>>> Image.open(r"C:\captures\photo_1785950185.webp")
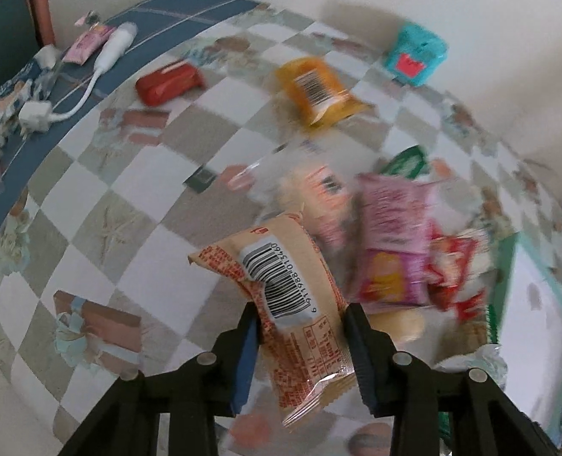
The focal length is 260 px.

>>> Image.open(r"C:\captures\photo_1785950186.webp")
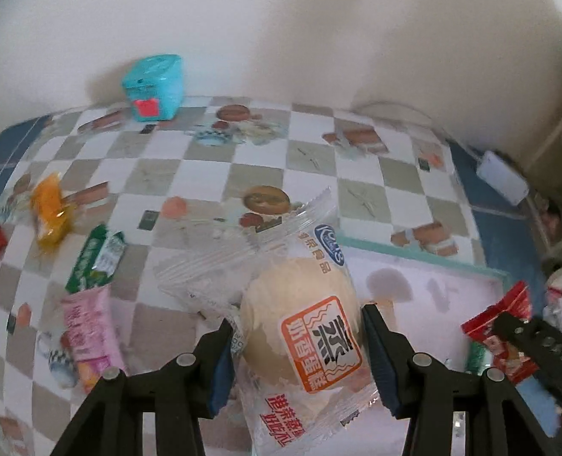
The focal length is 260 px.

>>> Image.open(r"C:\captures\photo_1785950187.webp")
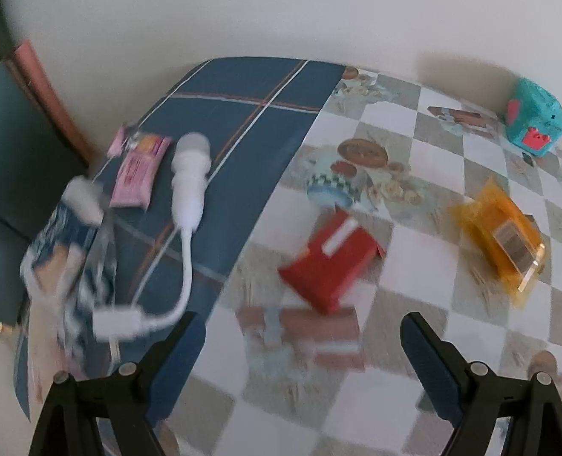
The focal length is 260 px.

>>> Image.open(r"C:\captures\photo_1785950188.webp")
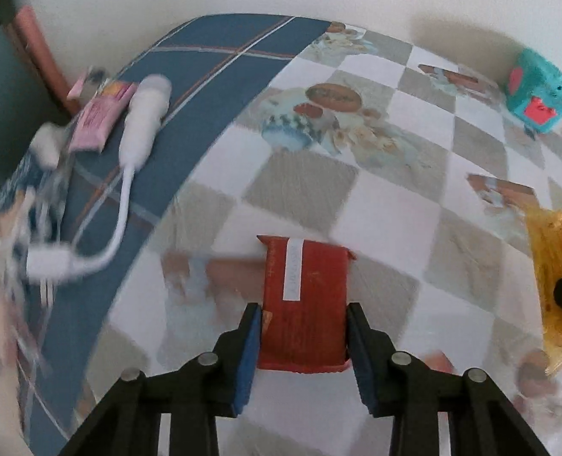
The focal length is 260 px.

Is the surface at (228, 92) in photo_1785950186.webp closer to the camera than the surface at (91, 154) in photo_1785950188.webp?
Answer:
no
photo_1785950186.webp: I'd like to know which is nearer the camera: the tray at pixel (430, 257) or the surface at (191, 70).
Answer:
the tray at pixel (430, 257)
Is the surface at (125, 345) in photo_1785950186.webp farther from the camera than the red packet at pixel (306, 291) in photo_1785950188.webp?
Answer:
yes
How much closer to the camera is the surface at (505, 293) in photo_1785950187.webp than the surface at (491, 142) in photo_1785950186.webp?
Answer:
230 mm
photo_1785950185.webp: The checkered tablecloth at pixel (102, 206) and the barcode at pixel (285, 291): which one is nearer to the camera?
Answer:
the barcode
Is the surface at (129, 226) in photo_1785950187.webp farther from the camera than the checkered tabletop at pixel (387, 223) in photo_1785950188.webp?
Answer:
yes
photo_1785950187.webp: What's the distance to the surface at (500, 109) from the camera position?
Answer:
273 mm
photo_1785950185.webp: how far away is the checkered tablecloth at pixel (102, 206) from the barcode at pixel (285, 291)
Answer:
188 mm
